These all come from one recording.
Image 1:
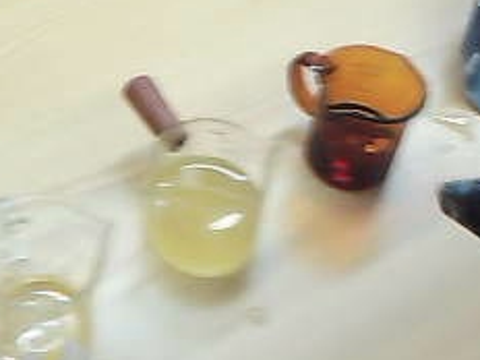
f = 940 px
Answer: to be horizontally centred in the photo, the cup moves left.
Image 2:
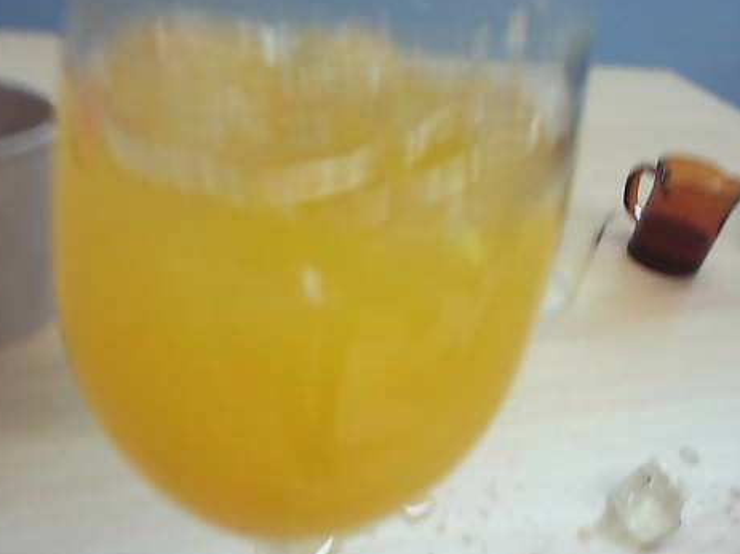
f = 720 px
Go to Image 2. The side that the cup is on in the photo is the right.
